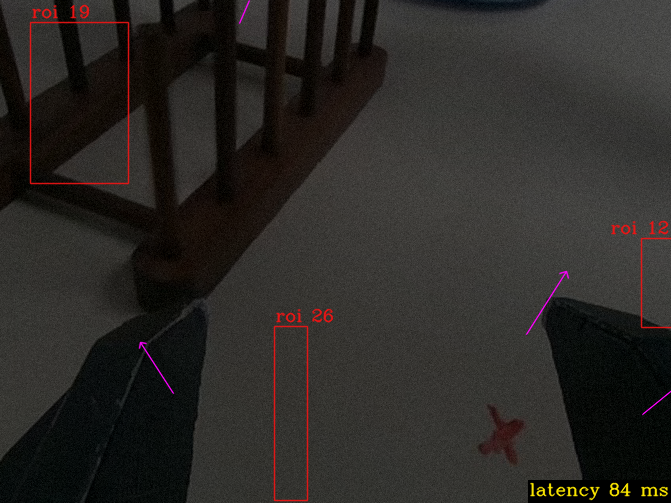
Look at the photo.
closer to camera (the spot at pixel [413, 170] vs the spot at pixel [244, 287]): the spot at pixel [244, 287]
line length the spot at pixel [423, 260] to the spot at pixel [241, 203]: 3in
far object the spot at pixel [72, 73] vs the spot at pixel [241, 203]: the spot at pixel [72, 73]
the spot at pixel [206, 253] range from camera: 9in
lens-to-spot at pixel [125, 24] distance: 13in
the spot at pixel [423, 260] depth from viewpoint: 10in
